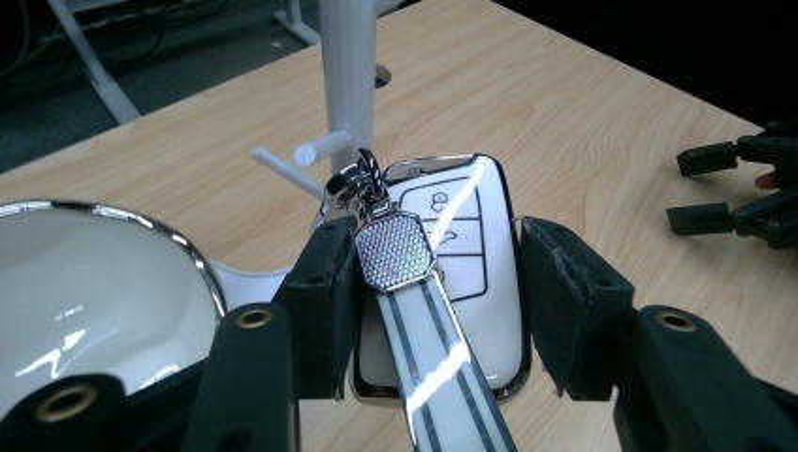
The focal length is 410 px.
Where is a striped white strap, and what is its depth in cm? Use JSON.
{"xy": [456, 420], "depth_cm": 6.4}
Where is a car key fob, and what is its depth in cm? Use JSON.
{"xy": [450, 189], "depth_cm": 11.5}
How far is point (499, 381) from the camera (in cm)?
8.9
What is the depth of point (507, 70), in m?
0.455
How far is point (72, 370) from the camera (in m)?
0.217
